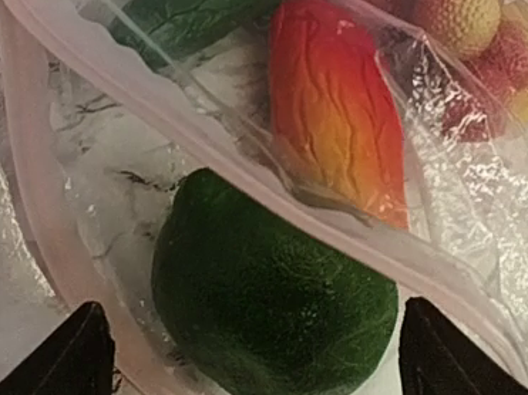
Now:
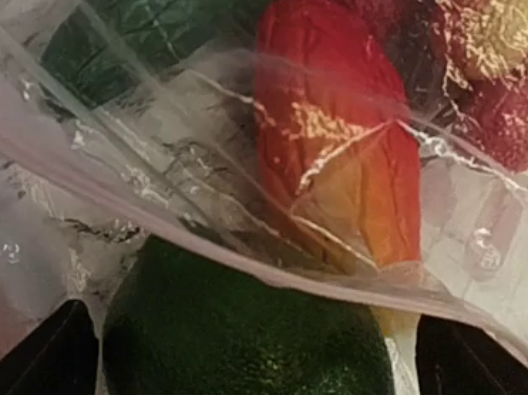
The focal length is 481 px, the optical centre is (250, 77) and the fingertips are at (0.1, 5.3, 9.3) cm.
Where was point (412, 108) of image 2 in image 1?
[393, 88]
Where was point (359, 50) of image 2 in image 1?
[351, 39]
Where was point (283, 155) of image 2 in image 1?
[291, 123]
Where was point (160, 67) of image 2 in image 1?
[201, 45]
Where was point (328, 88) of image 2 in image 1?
[325, 69]
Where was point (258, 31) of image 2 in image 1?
[271, 24]
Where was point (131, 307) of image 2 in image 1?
[181, 235]
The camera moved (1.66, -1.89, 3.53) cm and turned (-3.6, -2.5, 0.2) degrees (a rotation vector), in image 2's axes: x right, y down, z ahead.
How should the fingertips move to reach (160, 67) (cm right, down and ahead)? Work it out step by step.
Match in image 1: (201, 45)
Lens distortion: small
With the camera's turn undone = (201, 45) rotated by (3.6, 2.5, -0.2) degrees = (222, 15)
Disparity in x = 222 - 160 = 62 px
Pixels from centre = 222 - 250 = -28 px
Depth = (focal length × move right - pixels from centre × move ahead) / disparity = (481 × 1.66 - (-28) × 3.53) / 62 = (798.46 - (-98.84)) / 62 = 897.3 / 62 = 14.5 cm
Right of the camera = (x - centre x) × depth / focal length = (160 - 250) × 14.5 / 481 = -2.7 cm
Down from the camera = (y - centre y) × depth / focal length = (67 - 77) × 14.5 / 481 = -0.3 cm
From the fingertips = (right, down, depth) - fingertips = (-2.7, -0.3, 14.5) - (0.1, 5.3, 9.3) = (-2.8, -5.6, 5.2) cm
Would closing now pinch that exact spot? no
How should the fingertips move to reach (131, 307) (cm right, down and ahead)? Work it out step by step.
Match in image 1: (181, 235)
Lens distortion: too large to triangulate
Depth ≈ 9.6 cm
Right of the camera ≈ -2.7 cm
Down from the camera ≈ 5.1 cm
From the fingertips = (right, down, depth) - fingertips = (-2.7, 5.1, 9.6) - (0.1, 5.3, 9.3) = (-2.8, -0.2, 0.3) cm
Would closing now pinch that exact spot? maybe
